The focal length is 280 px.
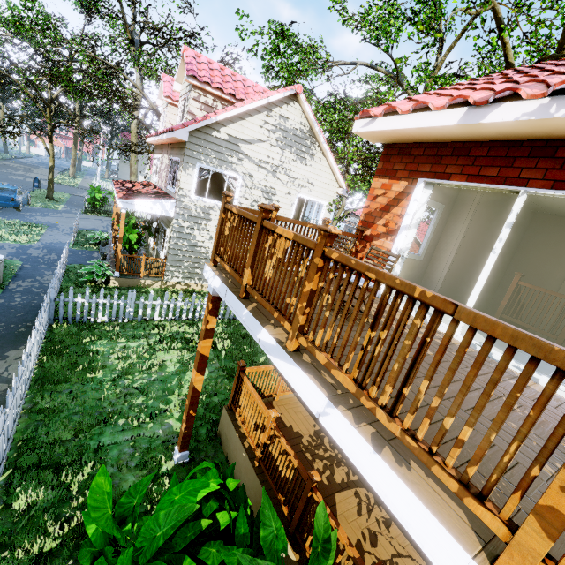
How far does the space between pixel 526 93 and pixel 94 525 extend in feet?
19.5

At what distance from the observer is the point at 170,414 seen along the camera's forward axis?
20.3ft

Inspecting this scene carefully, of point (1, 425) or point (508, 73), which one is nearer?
point (1, 425)

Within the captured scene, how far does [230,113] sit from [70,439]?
1118 cm

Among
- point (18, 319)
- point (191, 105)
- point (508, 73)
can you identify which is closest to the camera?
point (508, 73)

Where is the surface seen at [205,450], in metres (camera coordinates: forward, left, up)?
(5.57, 1.52, -3.32)

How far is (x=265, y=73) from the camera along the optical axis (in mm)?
19734

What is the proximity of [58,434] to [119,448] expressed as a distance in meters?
1.12

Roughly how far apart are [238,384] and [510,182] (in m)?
5.35

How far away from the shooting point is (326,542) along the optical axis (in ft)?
8.11

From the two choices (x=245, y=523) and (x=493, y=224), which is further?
(x=493, y=224)

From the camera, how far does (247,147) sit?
11969 millimetres

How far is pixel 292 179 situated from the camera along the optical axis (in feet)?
44.6

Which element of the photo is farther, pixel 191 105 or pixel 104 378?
pixel 191 105

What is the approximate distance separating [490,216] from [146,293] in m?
11.8

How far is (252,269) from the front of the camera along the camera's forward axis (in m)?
3.23

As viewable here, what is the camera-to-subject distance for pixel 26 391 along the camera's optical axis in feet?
19.3

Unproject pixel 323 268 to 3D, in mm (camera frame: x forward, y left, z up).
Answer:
(2279, -331, 110)

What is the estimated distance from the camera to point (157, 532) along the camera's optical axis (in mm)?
2168

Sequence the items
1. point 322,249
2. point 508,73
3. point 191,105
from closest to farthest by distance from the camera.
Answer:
point 322,249, point 508,73, point 191,105

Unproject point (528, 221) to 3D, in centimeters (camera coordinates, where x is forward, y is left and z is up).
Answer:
(833, -725, 181)

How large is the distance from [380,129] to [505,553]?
5137 mm

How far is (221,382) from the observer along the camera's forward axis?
7.56 meters
